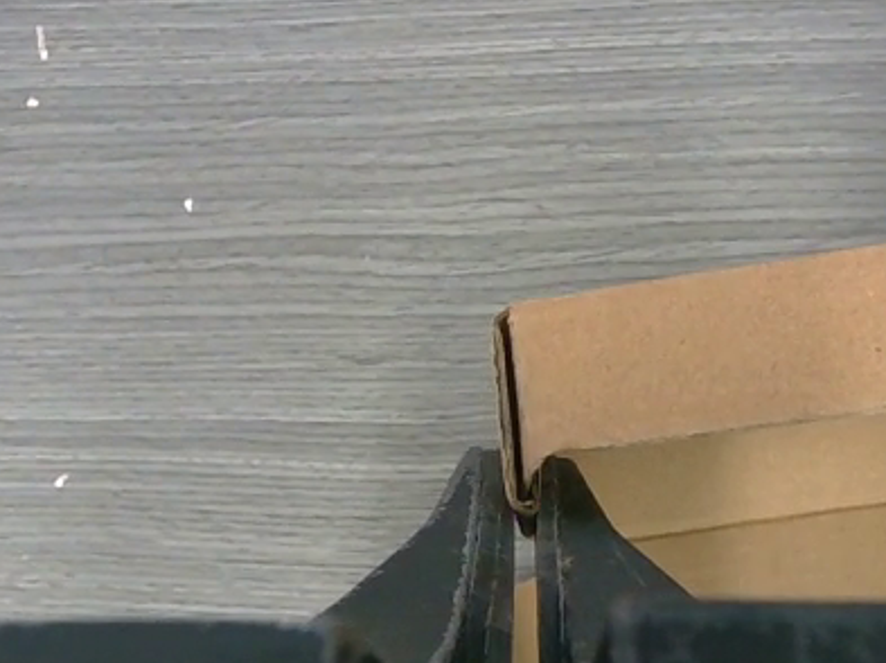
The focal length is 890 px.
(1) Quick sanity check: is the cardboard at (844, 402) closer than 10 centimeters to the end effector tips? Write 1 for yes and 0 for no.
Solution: 1
